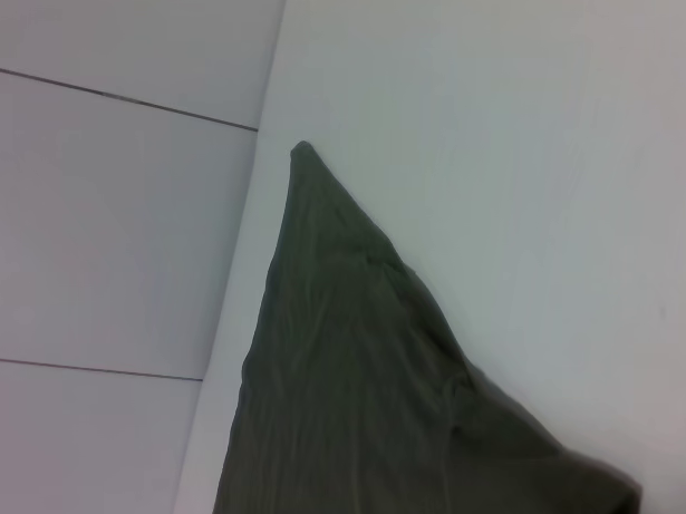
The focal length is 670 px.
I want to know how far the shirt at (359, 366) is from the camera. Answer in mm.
about 427 millimetres

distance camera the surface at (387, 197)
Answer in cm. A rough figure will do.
about 43 centimetres

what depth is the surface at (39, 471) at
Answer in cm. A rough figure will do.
about 105 centimetres

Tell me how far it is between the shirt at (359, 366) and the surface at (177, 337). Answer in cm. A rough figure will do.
about 65 centimetres

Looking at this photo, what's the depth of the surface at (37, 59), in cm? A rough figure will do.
about 85 centimetres

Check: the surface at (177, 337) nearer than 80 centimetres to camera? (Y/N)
N

